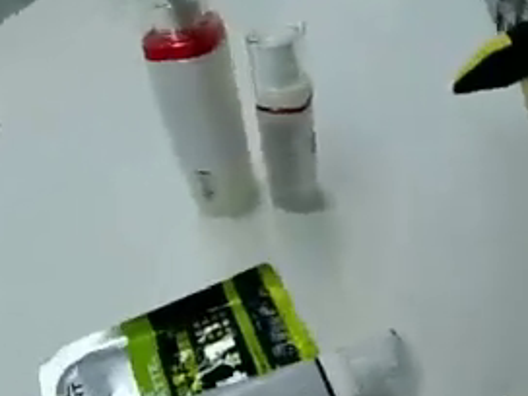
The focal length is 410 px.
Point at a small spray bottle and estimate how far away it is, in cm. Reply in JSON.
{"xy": [282, 88], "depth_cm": 19.9}
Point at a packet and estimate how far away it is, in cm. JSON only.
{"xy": [235, 330], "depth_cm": 21.7}
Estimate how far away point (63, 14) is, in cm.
70.4
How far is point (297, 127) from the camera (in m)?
0.216
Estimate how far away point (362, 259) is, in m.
0.243
